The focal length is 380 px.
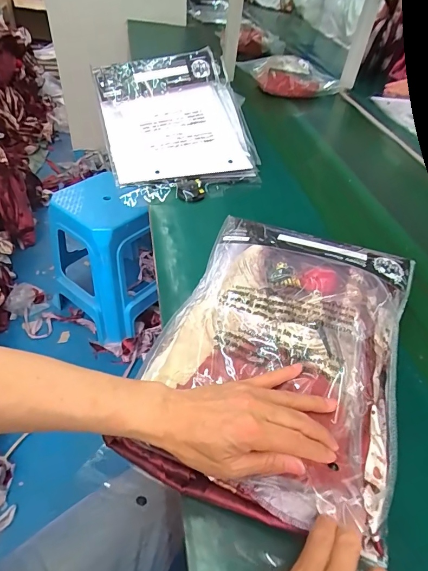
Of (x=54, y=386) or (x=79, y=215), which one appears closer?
(x=54, y=386)

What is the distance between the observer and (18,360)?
0.330 meters

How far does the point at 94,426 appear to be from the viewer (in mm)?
324

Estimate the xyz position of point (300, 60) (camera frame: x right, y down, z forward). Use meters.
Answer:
(0.299, -0.778, 1.305)

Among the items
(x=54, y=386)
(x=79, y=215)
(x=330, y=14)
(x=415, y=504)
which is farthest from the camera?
(x=330, y=14)

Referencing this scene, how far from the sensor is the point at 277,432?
323mm

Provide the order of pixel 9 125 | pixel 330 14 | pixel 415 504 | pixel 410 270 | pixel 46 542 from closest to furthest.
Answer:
pixel 415 504, pixel 46 542, pixel 410 270, pixel 330 14, pixel 9 125

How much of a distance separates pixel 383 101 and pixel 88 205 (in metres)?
1.041

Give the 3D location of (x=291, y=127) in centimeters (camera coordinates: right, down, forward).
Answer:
(27.3, -55.7, 132.5)

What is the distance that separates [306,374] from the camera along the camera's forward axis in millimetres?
405

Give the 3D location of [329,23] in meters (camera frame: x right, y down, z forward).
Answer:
(0.663, -1.505, 2.159)

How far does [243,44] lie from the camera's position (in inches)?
55.74

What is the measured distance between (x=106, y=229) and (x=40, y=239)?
0.795 m

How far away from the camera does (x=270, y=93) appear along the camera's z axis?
122.1cm

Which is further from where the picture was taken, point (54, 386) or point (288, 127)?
point (288, 127)

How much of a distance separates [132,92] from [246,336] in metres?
0.746

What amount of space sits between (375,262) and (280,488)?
34.0 cm

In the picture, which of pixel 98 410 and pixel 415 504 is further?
pixel 415 504

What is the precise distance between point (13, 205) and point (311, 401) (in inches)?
64.49

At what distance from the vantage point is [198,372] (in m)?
0.421

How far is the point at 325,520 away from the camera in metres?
0.337

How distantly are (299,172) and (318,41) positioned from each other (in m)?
1.151

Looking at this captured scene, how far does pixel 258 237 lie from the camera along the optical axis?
585 millimetres
